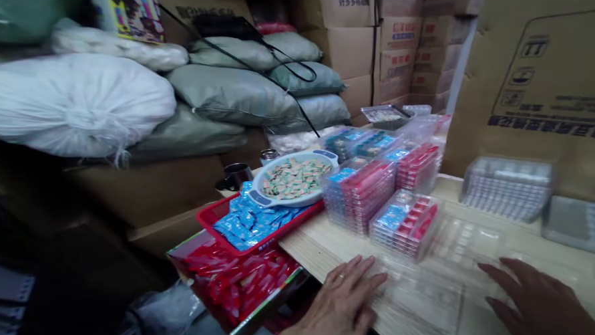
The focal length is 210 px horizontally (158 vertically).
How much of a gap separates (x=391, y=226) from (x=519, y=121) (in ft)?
1.347

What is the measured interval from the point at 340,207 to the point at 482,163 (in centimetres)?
38.0

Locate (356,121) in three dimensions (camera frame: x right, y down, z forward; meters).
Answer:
(0.431, -0.445, 1.496)

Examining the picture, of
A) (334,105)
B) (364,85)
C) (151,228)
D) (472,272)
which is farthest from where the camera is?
(364,85)

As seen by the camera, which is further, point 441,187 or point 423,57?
point 423,57

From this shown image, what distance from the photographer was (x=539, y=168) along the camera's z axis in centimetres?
38.2

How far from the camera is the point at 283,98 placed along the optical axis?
970 mm

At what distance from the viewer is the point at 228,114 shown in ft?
2.862

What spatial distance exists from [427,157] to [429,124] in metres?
0.550

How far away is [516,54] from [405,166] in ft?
1.122

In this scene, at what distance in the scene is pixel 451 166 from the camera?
545 millimetres

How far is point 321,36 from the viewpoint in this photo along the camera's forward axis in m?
1.145

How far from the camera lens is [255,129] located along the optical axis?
43.84 inches

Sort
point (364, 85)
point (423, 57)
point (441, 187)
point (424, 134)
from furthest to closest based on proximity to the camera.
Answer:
point (423, 57), point (364, 85), point (424, 134), point (441, 187)

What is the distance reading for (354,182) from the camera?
1.317 feet

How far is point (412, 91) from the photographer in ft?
6.007

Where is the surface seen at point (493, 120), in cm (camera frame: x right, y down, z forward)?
(45.0, -14.3, 41.4)

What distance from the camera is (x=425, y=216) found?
382mm

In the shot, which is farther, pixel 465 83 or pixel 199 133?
pixel 199 133

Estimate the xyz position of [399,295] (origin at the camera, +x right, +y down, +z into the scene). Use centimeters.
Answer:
(17.3, 28.9, 34.3)

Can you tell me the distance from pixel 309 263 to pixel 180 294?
3.177ft

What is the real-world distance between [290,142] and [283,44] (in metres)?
0.682

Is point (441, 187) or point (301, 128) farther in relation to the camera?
point (301, 128)
